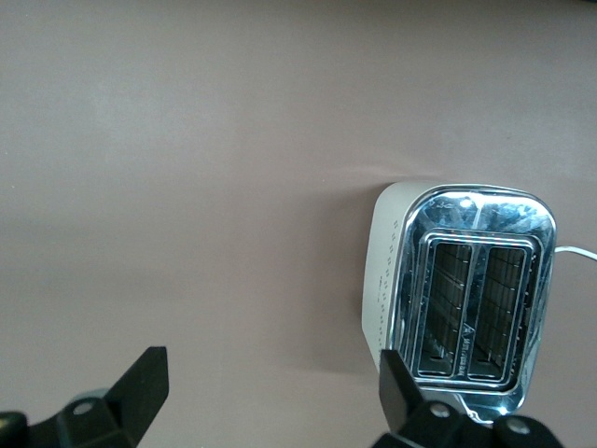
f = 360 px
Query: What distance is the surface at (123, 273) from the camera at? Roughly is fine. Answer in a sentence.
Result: The distance from the camera to the surface at (123, 273) is 54 centimetres.
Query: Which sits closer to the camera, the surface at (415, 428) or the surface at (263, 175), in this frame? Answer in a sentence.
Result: Looking at the surface at (415, 428) and the surface at (263, 175), the camera sits closer to the surface at (415, 428).
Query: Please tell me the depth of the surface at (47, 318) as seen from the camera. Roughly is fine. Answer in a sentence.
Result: Relative to the camera, the surface at (47, 318) sits at a depth of 55 centimetres.
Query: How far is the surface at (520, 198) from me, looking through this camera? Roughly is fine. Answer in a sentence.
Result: The surface at (520, 198) is at a depth of 34 centimetres.
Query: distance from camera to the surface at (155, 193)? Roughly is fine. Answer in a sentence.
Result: The surface at (155, 193) lies at roughly 52 centimetres from the camera.
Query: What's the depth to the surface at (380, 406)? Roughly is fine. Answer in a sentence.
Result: The range from the camera to the surface at (380, 406) is 57 centimetres.
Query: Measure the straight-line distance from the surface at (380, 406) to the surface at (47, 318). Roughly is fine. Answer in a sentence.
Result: Taking depth into account, the surface at (380, 406) and the surface at (47, 318) are 53 centimetres apart.
